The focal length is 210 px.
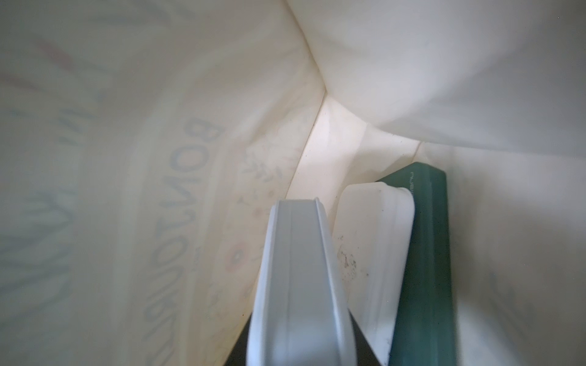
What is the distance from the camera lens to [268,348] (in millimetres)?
54

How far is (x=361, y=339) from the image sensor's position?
0.058 meters

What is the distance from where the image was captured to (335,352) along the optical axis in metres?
0.055

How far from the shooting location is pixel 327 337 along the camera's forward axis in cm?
5.6
